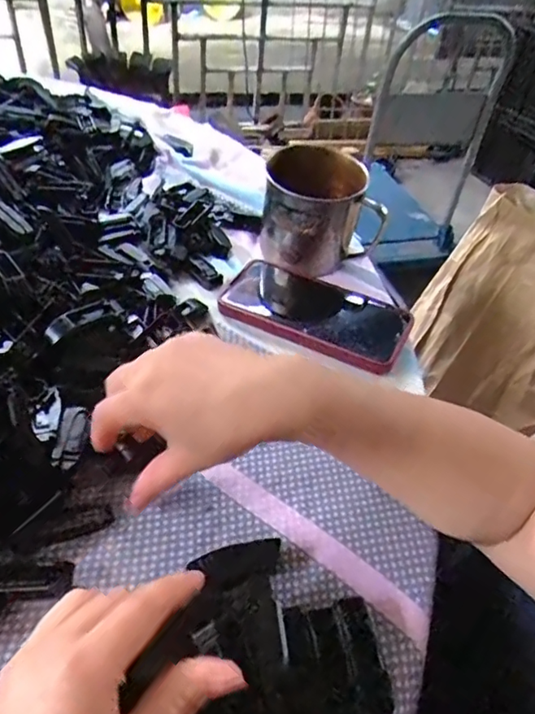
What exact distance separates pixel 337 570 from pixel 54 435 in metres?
0.184

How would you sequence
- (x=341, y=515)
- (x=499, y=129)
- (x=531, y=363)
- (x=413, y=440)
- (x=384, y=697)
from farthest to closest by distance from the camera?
(x=499, y=129) > (x=531, y=363) > (x=341, y=515) > (x=413, y=440) > (x=384, y=697)

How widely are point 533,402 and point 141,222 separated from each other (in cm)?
80.8

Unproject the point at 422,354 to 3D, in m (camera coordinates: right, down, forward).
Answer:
(0.322, -0.004, 1.137)

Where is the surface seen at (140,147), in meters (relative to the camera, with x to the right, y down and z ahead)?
(-0.155, -0.255, 0.666)

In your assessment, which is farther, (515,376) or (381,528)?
(515,376)

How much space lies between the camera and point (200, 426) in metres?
0.289

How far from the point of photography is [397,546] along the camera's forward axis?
0.333m

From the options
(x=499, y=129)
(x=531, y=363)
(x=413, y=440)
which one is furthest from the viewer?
(x=499, y=129)

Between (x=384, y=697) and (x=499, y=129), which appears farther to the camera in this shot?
(x=499, y=129)

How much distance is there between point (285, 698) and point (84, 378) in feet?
0.725

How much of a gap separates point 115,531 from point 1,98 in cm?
50.9

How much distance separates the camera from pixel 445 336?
1.083 metres

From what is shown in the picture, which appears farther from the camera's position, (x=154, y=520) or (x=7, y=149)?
(x=7, y=149)

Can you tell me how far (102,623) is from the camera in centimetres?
21.4

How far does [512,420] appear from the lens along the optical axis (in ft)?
3.460

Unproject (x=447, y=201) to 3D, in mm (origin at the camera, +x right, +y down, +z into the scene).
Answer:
(811, -701, 2463)

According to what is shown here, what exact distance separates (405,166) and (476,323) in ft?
5.477

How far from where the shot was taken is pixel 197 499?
343 mm

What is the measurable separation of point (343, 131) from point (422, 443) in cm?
272.1

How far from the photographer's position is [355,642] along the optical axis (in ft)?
0.932

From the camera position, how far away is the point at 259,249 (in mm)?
549

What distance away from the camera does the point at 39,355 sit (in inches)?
14.00
